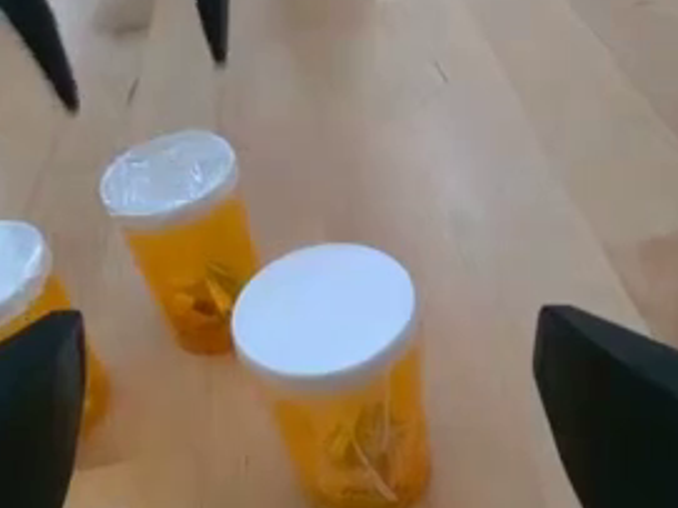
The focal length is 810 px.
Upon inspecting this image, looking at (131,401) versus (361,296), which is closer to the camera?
(361,296)

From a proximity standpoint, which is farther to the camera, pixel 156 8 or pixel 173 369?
pixel 156 8

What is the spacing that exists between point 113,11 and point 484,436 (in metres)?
0.428

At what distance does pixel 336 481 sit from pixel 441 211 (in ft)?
0.445

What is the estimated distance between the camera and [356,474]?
21.3cm

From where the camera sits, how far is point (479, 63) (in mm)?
401

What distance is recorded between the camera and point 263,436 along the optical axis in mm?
252

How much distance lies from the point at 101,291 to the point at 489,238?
0.503 feet

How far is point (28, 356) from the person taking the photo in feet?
0.276

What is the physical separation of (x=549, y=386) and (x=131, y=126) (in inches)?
13.69

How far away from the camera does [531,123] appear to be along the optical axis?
35.5 cm

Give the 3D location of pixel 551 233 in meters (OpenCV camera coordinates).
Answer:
(0.076, -0.008, 0.300)

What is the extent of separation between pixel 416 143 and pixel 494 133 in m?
0.033

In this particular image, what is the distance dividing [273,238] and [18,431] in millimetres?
248

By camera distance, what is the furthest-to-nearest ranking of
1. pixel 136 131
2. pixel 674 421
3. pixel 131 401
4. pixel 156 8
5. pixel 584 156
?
pixel 156 8 → pixel 136 131 → pixel 584 156 → pixel 131 401 → pixel 674 421

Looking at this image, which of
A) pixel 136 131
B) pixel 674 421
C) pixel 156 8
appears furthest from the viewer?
pixel 156 8

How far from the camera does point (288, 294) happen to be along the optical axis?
20.2 centimetres

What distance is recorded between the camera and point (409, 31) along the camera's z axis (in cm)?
43.9

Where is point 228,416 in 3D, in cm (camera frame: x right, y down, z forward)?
(-3.6, 5.2, 26.0)

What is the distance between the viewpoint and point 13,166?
40.9 cm

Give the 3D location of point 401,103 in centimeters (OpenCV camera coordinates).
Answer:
(2.9, -7.2, 38.6)

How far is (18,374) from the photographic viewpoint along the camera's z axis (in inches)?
3.13

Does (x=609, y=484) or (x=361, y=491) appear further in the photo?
(x=361, y=491)
